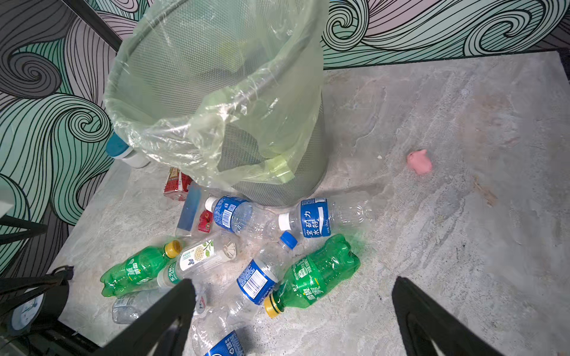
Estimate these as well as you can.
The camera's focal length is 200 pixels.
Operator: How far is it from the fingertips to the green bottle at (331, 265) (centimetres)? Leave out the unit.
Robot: 22.8
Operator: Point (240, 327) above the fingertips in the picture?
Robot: no
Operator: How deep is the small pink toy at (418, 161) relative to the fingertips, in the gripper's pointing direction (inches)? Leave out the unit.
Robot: 10.6
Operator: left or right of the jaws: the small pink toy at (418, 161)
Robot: right
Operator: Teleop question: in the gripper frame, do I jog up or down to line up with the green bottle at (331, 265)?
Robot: down
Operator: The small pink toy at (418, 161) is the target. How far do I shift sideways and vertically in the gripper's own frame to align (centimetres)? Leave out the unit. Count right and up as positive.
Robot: [22.9, -5.4]
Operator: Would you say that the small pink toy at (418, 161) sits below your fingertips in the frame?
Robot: no
